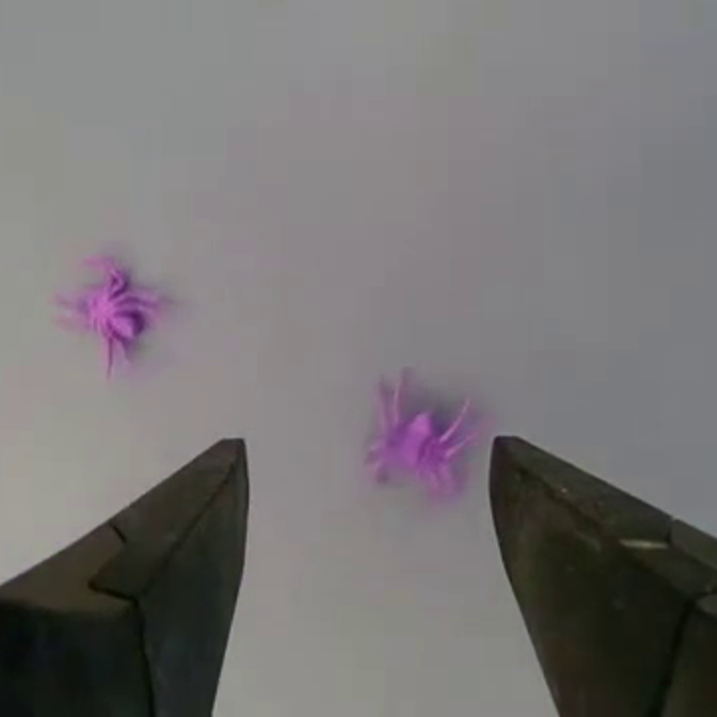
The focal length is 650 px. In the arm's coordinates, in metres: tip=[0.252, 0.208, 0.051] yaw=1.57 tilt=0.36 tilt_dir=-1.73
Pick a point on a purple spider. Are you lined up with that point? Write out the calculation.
Purple spider: pixel (415, 449)
Going straight down, the gripper lands at: (439, 375)
Error right in the image ≈ -0.005 m
Error up in the image ≈ -0.019 m
Image right, in the arm's axes = (cos(yaw), sin(yaw)) = (cos(1.57), sin(1.57)) = (0.001, 1.000)
Image up, in the arm's axes = (-sin(yaw), cos(yaw)) = (-1.000, 0.001)
Move = error right × image right + error up × image up = -0.005 × (0.001, 1.000) + (-0.019) × (-1.000, 0.001) = (0.019, -0.005) m
New position = tip + move = (0.252, 0.208) + (0.019, -0.005) = (0.271, 0.203) m
Length of the move = √(0.019² + (-0.005)²) = 0.01965 m
Lined up (within 0.02 m)? 0.01965 < 0.02, so yes
